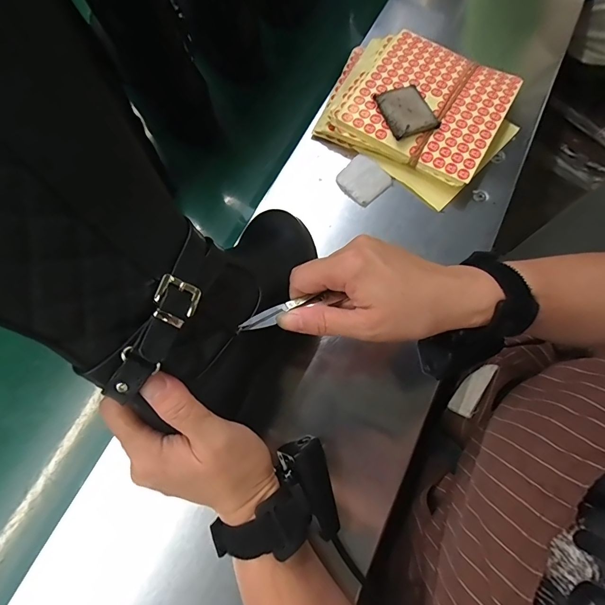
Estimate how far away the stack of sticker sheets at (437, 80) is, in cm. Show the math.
Endpoints: (353, 49), (507, 143)
Physical size ≈ 20.9 cm
Size in pixels = sqrt((507 - 353)^2 + (143 - 49)^2) = 180 px
Focal length ≈ 370 px
Distance = focal length * physical size / size in pixels = 370 * 20.9 / 180 = 43.0 cm
